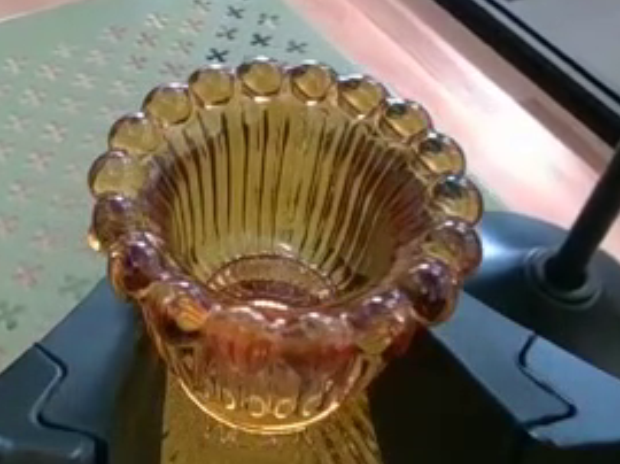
**camera to the amber candle stick holder at pixel <285, 191> distance pls
Tell me briefly.**
Roughly 9.7 cm.

**I'm curious how wide the amber candle stick holder at pixel <285, 191> is. Answer in a sentence.**
My estimate is 4.0 cm.

